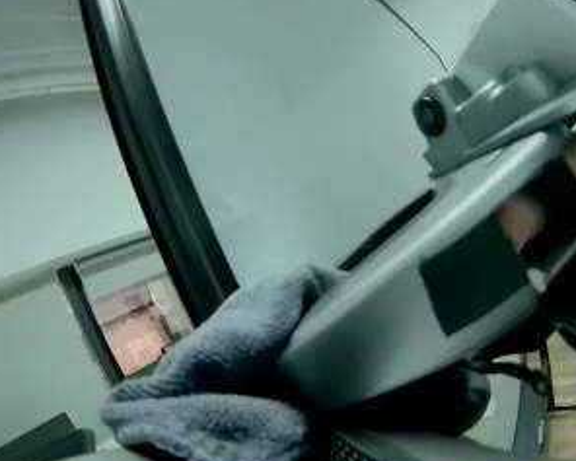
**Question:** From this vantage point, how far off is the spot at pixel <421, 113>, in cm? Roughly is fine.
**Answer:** 13 cm.

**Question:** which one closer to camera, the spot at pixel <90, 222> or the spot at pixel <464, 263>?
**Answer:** The spot at pixel <464, 263>.

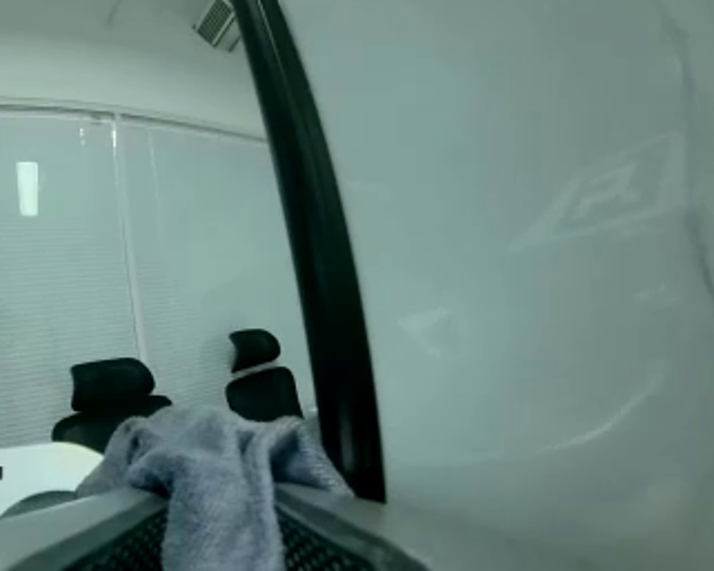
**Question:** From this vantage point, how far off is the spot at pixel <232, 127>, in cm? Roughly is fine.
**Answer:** 167 cm.

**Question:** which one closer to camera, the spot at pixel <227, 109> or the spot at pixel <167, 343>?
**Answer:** The spot at pixel <167, 343>.

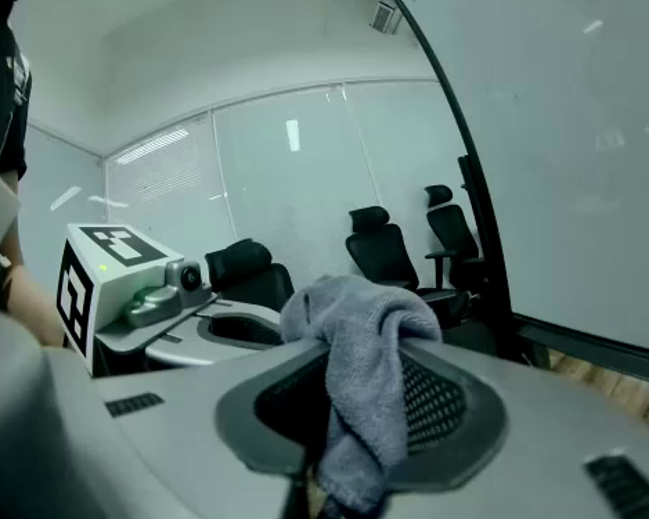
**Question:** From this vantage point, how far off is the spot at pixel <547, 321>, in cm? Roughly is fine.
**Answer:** 20 cm.

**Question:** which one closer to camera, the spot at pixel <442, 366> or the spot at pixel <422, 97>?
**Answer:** The spot at pixel <442, 366>.

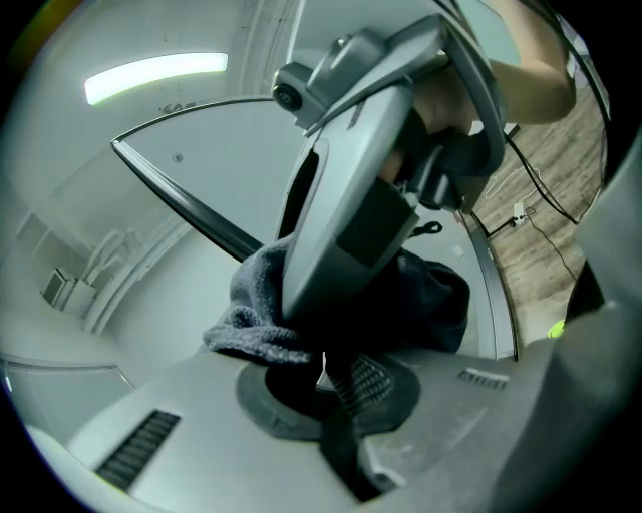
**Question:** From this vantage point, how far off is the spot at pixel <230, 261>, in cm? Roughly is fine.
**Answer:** 168 cm.

